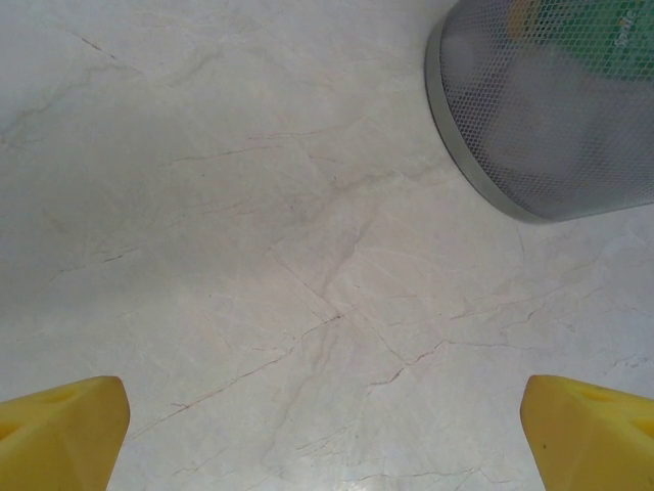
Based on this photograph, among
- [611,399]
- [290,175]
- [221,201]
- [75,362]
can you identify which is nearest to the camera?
[611,399]

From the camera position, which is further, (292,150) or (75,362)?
(292,150)

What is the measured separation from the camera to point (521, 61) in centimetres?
24.8

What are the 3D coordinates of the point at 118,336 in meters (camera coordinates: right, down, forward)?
(-0.095, 0.042, 0.186)

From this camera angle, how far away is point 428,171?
29.9 cm

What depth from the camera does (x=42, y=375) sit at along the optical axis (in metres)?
0.170

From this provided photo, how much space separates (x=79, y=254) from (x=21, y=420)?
0.442 feet

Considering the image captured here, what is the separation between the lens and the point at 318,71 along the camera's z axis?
27.3 cm

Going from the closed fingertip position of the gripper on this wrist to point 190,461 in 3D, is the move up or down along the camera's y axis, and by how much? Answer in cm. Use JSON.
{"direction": "down", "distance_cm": 6.7}

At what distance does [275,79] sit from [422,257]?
15.3 centimetres

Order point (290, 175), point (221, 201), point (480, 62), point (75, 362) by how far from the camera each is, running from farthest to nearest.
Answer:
1. point (480, 62)
2. point (290, 175)
3. point (221, 201)
4. point (75, 362)

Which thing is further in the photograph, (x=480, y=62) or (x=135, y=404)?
(x=480, y=62)

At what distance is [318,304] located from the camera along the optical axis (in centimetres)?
23.6

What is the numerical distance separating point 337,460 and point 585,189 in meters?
0.246

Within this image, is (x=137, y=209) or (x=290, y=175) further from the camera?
(x=290, y=175)

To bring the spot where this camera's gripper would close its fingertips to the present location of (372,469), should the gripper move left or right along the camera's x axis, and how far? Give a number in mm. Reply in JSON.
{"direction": "right", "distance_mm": 29}

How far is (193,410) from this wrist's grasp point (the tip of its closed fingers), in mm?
127

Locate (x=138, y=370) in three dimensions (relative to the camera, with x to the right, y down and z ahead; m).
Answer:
(-0.086, 0.058, 0.187)

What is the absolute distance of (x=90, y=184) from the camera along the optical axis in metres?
0.195

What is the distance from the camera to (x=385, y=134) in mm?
288

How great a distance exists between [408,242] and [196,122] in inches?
6.10

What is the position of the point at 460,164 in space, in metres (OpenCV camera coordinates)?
(0.110, -0.065, 0.316)

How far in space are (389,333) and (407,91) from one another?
0.184m

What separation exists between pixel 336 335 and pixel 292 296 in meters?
0.035

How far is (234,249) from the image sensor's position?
22.0 cm

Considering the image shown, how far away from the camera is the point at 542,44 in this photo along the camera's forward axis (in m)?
0.235

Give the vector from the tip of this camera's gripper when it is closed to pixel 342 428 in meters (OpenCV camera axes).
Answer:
(0.011, 0.067, 0.134)
